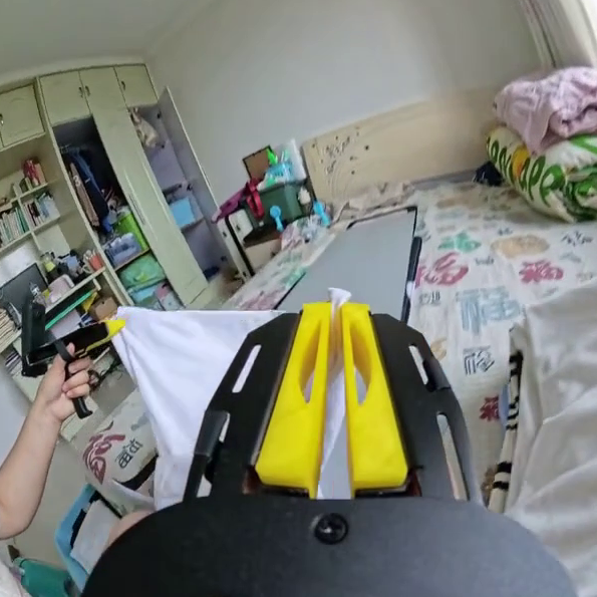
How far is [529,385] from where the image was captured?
288 millimetres

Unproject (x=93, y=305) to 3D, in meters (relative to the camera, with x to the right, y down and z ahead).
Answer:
(-2.363, 0.049, 2.845)

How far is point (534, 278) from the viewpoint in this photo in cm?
68.6

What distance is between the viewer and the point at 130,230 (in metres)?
3.037

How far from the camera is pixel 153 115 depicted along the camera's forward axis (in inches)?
126.01

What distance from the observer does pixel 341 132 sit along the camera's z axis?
8.184 ft

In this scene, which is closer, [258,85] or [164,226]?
[258,85]

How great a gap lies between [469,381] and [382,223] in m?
1.432

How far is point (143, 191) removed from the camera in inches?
120.40

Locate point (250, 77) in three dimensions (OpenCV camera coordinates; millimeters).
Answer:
(-590, -2363, 2550)

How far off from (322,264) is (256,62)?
2565 mm

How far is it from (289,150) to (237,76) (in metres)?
1.100

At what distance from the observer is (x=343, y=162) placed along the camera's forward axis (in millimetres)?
2603

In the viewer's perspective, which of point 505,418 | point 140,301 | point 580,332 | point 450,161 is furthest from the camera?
point 140,301

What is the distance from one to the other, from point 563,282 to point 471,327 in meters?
0.358

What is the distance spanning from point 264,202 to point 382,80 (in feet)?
5.430

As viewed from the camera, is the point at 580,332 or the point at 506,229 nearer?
the point at 580,332

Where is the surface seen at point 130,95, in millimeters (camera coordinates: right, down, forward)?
(-2160, -2503, 2731)

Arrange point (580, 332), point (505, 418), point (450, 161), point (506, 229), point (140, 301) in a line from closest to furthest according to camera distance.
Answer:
point (580, 332)
point (505, 418)
point (506, 229)
point (450, 161)
point (140, 301)

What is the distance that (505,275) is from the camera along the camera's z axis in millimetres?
765

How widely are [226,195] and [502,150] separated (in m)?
2.986

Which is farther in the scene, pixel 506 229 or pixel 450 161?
pixel 450 161

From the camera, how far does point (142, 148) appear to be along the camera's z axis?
9.973 ft
